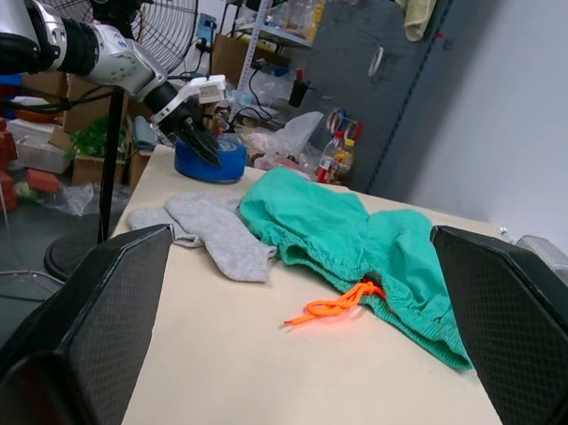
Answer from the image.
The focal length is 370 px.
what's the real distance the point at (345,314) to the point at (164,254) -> 0.291 m
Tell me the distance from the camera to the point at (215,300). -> 0.322 m
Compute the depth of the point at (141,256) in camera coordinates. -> 0.079 m
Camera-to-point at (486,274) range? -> 0.077 m
